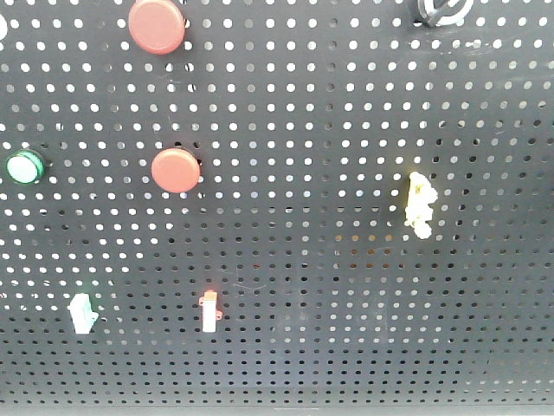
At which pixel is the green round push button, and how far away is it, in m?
(24, 166), 0.352 m
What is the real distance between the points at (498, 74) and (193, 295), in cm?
33.8
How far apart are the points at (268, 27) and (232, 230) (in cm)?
17.8
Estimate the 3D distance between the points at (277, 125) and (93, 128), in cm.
15.4
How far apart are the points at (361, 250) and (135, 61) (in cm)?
25.8
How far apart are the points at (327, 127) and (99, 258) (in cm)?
25.0
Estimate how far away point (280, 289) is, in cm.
43.0
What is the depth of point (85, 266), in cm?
41.4
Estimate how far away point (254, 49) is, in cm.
32.7
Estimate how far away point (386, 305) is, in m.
0.437
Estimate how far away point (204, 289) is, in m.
0.427
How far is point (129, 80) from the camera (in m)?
0.337
